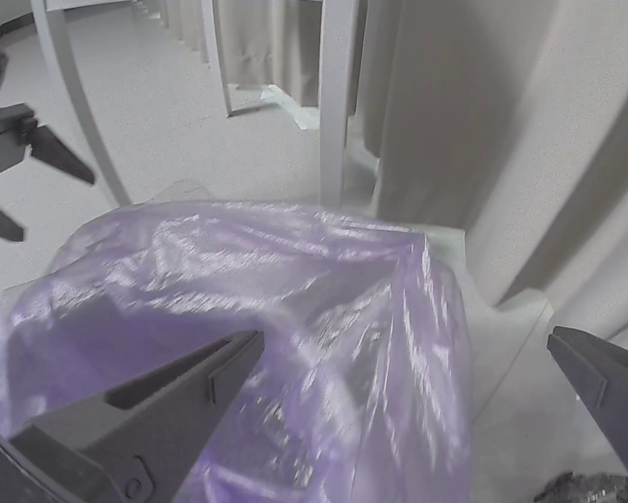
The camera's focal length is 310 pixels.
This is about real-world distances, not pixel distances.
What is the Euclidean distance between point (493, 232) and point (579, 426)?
Measured in 3D, the distance from point (493, 232) to point (579, 426) is 289 mm.
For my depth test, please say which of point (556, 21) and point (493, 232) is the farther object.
Comparing point (493, 232) and point (556, 21), the more distant object is point (493, 232).
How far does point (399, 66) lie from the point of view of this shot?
Along the camera's viewing axis, point (399, 66) is 286 mm out.
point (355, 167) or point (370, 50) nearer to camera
Looking at point (355, 167) and point (370, 50), the camera sits closer to point (370, 50).
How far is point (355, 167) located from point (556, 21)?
Point (355, 167) and point (556, 21) sit about 447 mm from each other.
